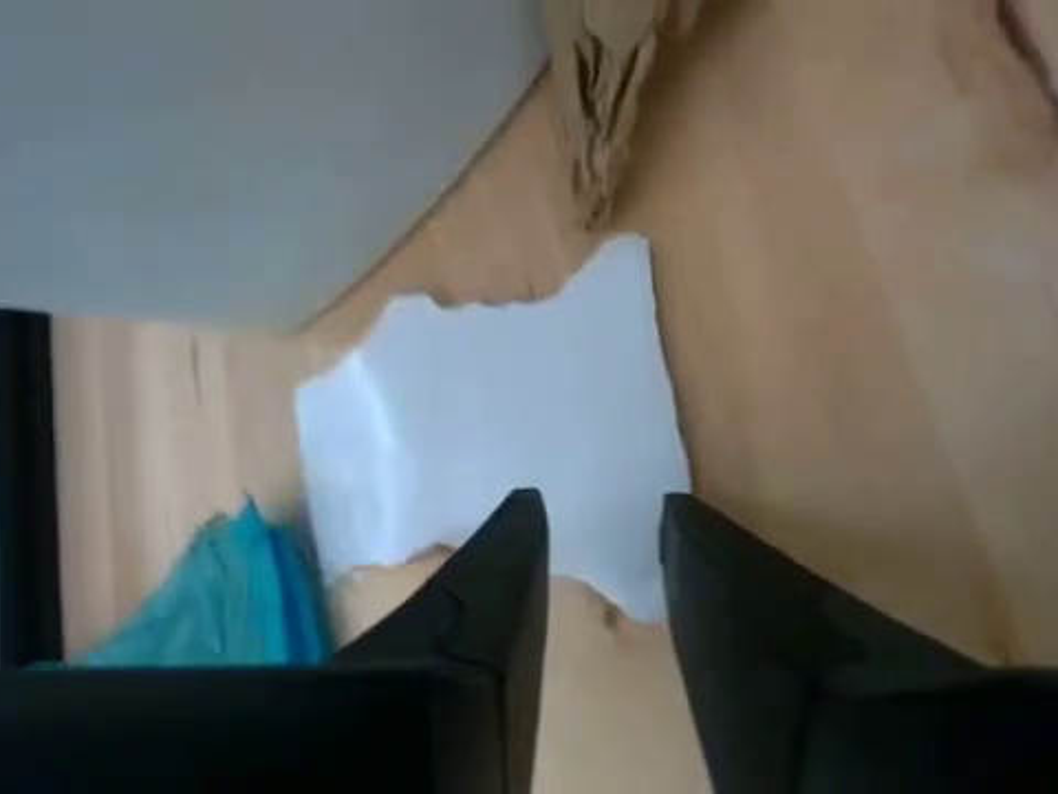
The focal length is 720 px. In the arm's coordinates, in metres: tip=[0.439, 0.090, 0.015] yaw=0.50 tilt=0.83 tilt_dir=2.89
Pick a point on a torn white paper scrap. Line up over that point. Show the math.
Torn white paper scrap: at (501, 420)
Spot straight below the gripper: (654, 529)
Gap right in the image ≈ -0.032 m
Gap up in the image ≈ 0.022 m
Image right, in the arm's axes = (cos(yaw), sin(yaw)) = (cos(0.50), sin(0.50)) = (0.878, 0.479)
Image up, in the arm's axes = (-sin(yaw), cos(yaw)) = (-0.479, 0.878)
Move = gap right × image right + gap up × image up = -0.032 × (0.878, 0.479) + 0.022 × (-0.479, 0.878) = (-0.039, 0.004) m
New position = tip + move = (0.439, 0.090) + (-0.039, 0.004) = (0.400, 0.094) m
Length of the move = √((-0.039)² + 0.004²) = 0.039 m
Lined up already (within 0.02 m)? 0.039 ≥ 0.02, so no
